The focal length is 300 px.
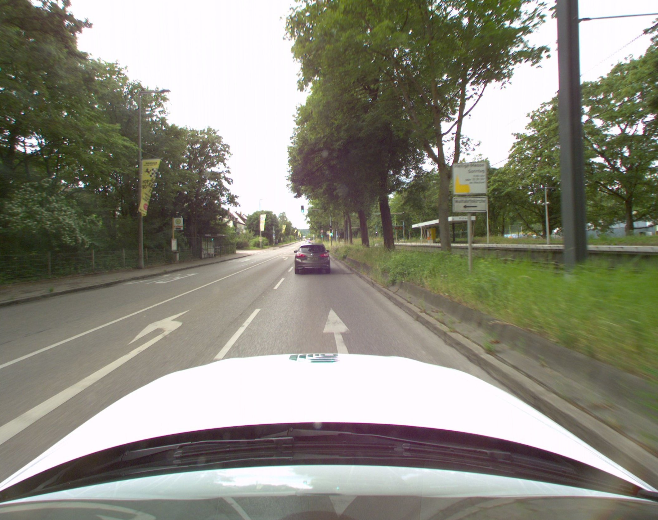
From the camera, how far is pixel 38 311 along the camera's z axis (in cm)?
725

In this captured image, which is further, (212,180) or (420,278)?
(212,180)

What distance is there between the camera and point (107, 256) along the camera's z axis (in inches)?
667

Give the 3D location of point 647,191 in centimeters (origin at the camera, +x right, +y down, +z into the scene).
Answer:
(2320, -499, 2339)

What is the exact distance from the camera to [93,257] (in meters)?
14.6

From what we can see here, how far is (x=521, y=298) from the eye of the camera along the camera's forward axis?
410 cm

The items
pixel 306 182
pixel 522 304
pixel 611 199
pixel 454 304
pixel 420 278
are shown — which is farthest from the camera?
pixel 611 199

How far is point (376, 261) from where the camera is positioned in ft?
42.7

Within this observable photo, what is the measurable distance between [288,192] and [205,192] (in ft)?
48.0

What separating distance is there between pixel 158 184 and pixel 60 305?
54.4 feet

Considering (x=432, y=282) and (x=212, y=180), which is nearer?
(x=432, y=282)

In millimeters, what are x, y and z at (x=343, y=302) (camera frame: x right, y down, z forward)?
(340, 1047, 7716)

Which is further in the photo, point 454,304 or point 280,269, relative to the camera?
point 280,269

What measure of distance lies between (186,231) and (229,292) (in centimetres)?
2248

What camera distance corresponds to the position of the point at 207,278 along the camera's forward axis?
527 inches

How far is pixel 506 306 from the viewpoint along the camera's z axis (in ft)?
14.3

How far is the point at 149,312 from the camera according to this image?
657cm

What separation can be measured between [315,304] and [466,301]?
3.43m

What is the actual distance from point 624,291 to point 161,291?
1097 cm

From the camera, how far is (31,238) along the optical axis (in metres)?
11.6

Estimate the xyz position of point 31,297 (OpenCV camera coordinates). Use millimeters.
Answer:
(-9042, 1121, 8630)

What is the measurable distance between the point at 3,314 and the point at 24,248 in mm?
7063

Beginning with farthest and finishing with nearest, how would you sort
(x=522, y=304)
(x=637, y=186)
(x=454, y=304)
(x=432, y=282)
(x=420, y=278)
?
(x=637, y=186) > (x=420, y=278) > (x=432, y=282) > (x=454, y=304) > (x=522, y=304)
